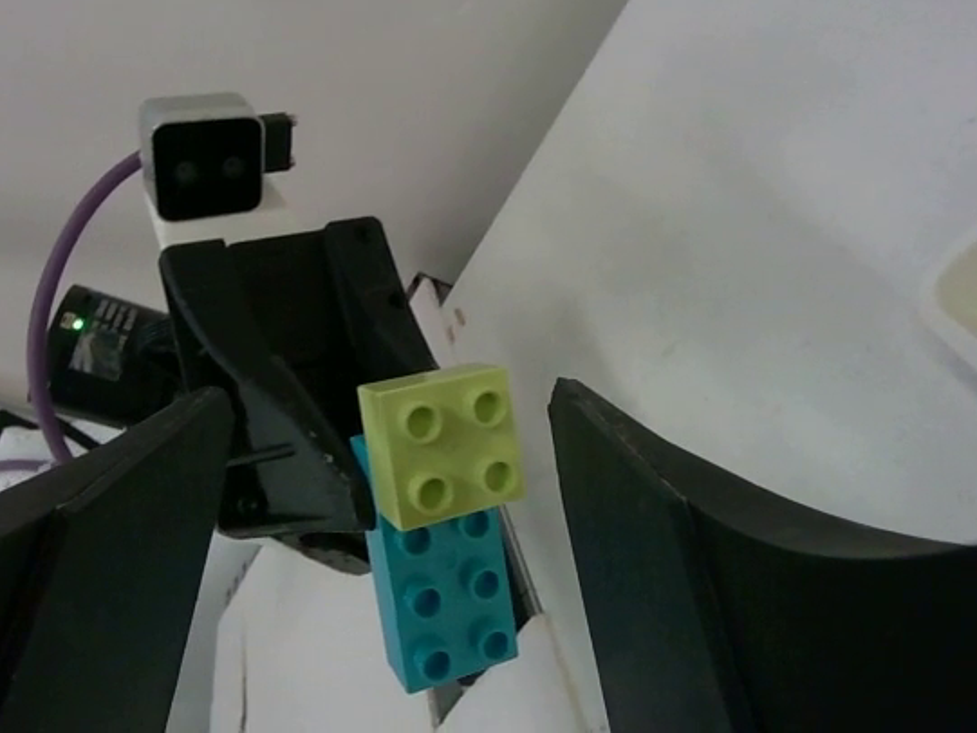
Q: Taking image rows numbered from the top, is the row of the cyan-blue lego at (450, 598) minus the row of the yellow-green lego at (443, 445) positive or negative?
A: Positive.
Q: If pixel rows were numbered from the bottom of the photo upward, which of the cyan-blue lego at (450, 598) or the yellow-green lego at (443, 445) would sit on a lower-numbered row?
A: The cyan-blue lego.
